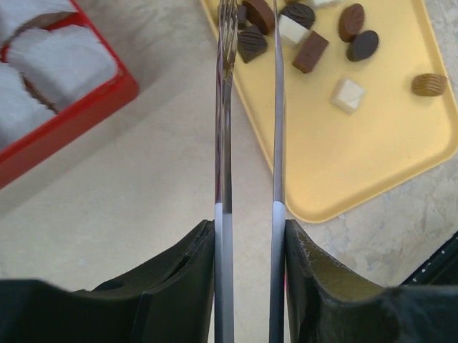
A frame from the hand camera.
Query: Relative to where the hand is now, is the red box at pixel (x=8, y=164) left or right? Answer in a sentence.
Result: To center on the red box, the arm must translate left.
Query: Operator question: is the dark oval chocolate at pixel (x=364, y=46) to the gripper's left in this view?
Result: no
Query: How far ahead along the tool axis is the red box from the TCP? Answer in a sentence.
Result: The along-axis distance from the fingertips to the red box works out to 7.2 cm.
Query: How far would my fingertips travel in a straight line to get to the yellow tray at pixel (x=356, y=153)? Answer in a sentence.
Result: The yellow tray lies roughly 21.0 cm from the fingertips.
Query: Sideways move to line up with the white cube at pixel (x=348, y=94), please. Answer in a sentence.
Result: To be in line with the white cube at pixel (x=348, y=94), the fingertips should slide 8.8 cm right.
